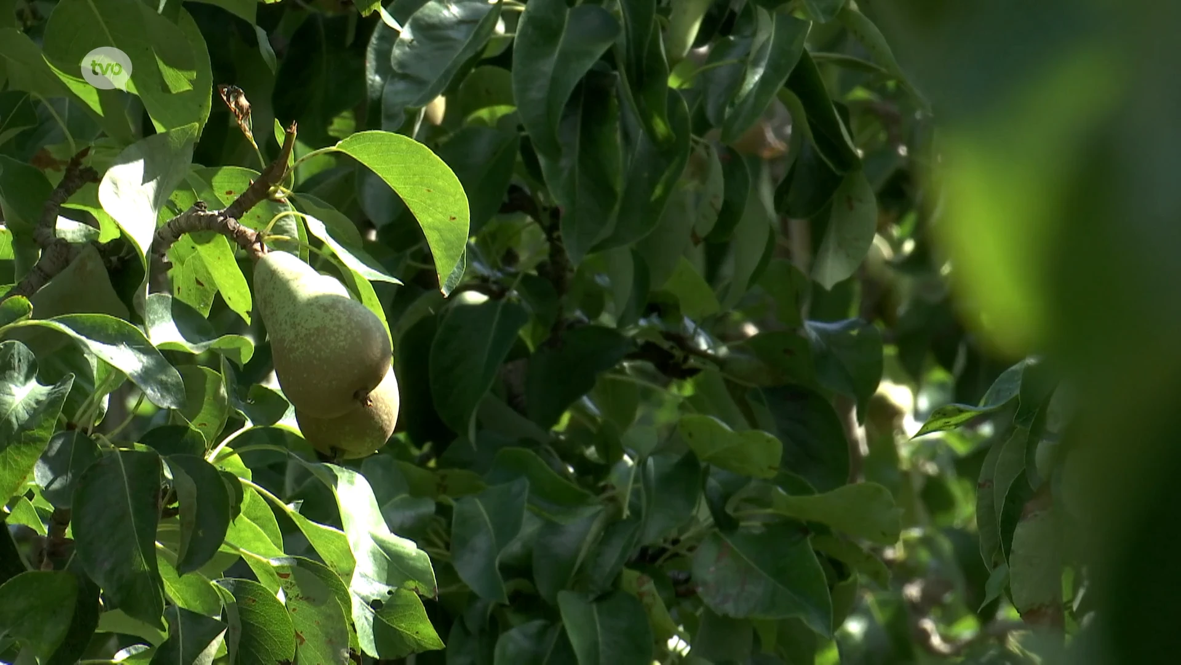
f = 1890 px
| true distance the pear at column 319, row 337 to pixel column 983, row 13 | 19.8 inches. |
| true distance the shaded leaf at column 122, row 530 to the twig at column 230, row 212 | 6.3 inches. |
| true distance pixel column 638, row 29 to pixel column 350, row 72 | 11.4 inches. |
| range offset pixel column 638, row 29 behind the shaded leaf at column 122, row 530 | 10.2 inches. |
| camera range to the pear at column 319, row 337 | 33.9 inches. |
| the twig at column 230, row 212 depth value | 35.6 inches. |
